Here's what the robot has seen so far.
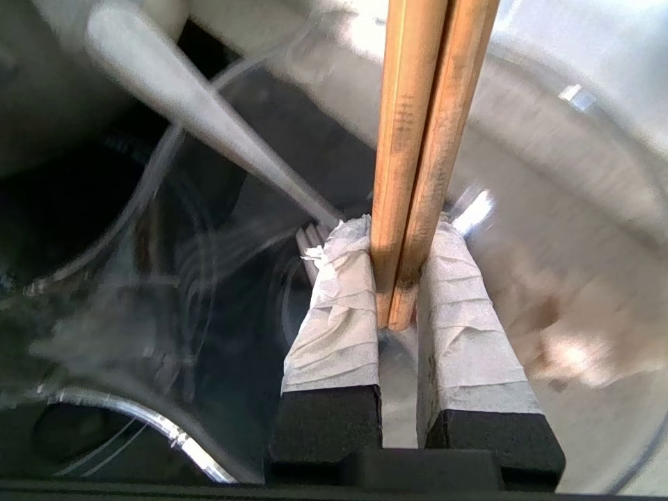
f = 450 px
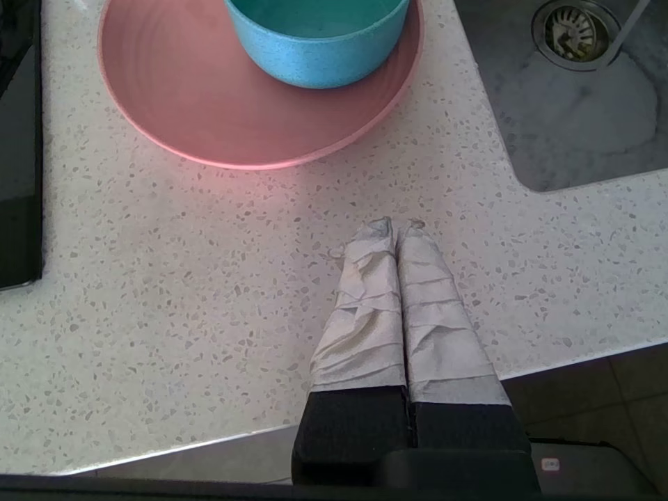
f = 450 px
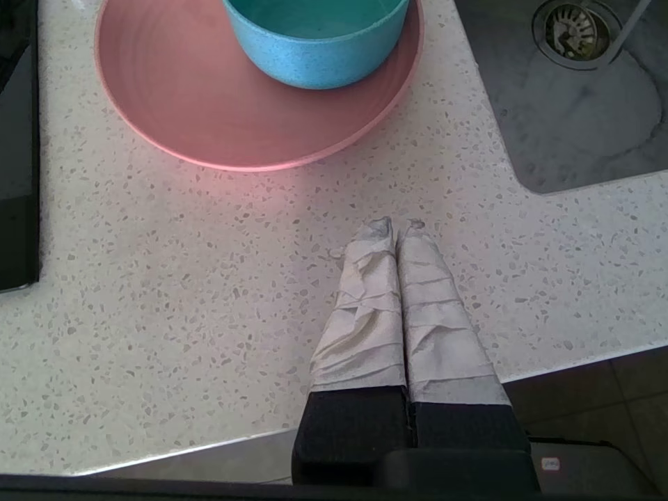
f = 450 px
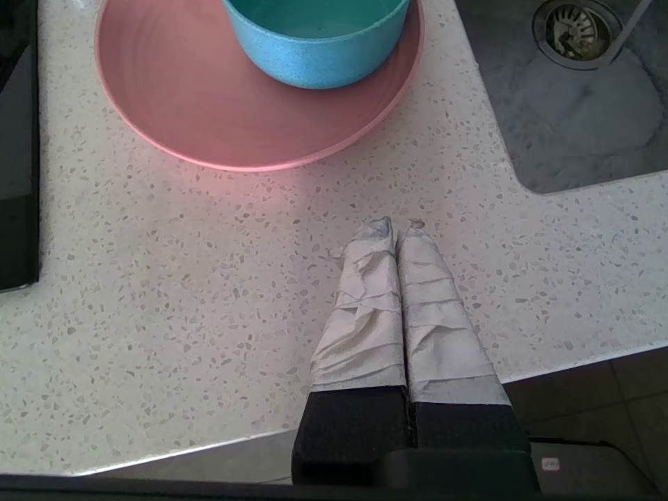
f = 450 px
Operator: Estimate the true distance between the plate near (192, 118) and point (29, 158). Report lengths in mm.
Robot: 107
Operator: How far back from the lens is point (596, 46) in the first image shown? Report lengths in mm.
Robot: 236
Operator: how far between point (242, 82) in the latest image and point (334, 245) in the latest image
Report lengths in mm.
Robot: 127
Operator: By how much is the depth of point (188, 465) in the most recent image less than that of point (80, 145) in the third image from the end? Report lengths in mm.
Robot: 59
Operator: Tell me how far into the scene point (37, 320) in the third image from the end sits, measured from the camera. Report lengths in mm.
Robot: 265
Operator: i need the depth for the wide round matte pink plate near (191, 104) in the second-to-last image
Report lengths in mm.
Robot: 292
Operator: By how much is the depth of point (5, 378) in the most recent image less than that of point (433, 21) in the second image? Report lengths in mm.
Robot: 74
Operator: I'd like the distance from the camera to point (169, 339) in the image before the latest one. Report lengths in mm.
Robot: 259
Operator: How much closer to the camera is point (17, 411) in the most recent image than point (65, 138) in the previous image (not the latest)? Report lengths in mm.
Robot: 50
